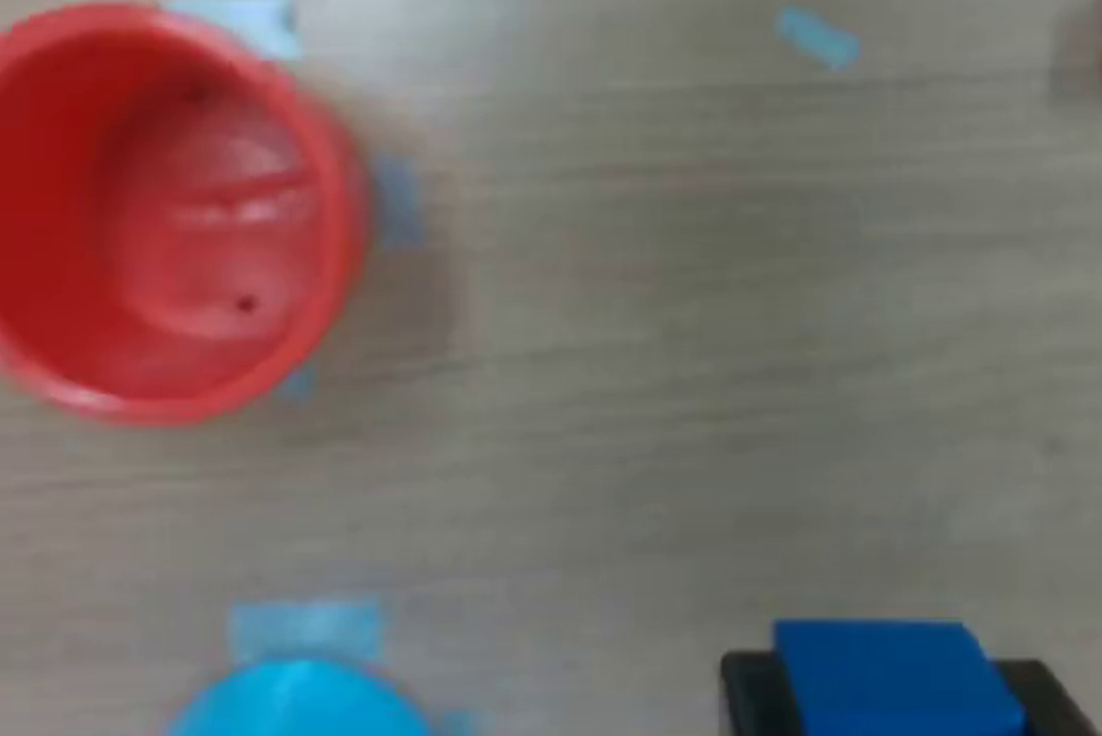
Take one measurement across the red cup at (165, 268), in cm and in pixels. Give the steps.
Actual size ≈ 9.1 cm
Edge pixels: (165, 13), (165, 422)
Size in the image = 422 − 13 = 409 px
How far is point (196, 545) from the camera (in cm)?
37.5
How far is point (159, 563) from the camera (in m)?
0.38
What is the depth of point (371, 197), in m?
0.35
